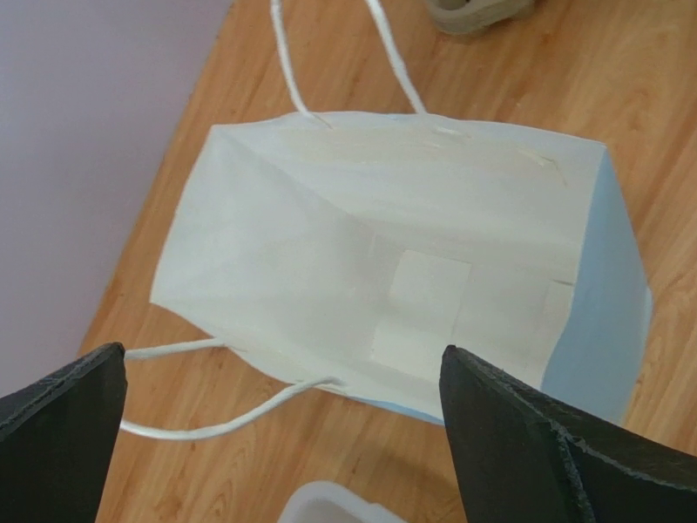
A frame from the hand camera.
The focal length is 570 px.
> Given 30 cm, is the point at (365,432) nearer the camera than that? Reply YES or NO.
NO
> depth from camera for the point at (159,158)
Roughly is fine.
77 cm
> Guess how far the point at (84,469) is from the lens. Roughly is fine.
11 cm
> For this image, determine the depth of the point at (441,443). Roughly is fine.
49 cm
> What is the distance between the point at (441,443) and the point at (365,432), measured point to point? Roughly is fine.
7 cm
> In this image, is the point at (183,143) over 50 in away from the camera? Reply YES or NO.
NO
